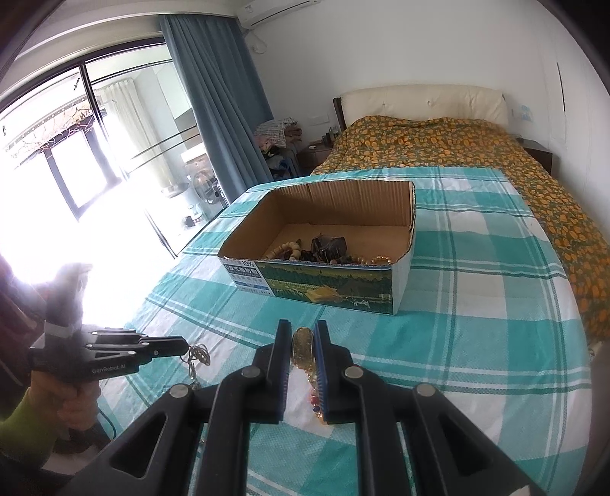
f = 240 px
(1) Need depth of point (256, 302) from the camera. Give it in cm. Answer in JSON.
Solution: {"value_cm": 37.5}
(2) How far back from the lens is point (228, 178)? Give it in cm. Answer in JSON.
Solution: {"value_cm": 180.9}
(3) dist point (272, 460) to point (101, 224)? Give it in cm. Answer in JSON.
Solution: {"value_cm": 320.3}
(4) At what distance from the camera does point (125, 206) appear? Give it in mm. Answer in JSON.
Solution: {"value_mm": 2372}
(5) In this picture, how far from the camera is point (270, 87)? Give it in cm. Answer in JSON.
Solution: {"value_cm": 210.0}
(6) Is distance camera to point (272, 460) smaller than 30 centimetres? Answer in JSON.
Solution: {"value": true}
